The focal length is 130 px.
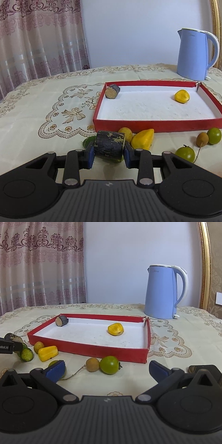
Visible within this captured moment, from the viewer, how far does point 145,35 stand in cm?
99.4

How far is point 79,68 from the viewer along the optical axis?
50.91 inches

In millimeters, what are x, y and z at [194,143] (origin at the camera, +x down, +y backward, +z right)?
(61, -200, 159)

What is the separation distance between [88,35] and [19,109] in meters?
1.124

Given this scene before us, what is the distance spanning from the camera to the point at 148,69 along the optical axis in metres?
0.577

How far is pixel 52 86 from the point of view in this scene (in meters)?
0.505

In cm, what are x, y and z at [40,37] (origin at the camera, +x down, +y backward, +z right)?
(-56.5, -75.6, -53.7)

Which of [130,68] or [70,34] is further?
[70,34]

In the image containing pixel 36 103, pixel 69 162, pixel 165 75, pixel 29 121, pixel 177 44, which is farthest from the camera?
pixel 177 44

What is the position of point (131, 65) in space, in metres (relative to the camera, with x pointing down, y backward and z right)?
(-0.250, -0.663, 0.111)

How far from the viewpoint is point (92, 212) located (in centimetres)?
4.1

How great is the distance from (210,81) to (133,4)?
93.6 cm

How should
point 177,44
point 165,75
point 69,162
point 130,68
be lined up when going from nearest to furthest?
point 69,162
point 165,75
point 130,68
point 177,44

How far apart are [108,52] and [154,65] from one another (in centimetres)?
71.8

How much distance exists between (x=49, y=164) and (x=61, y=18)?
130.2 centimetres

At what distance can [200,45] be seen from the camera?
381mm

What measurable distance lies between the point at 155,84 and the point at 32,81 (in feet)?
2.079

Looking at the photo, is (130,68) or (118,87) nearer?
(118,87)

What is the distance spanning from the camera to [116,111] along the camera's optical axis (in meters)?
0.307

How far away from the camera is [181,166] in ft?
0.250

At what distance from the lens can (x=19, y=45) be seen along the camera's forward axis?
0.627m

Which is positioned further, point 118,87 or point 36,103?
point 36,103

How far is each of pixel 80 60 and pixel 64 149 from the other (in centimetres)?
126.3
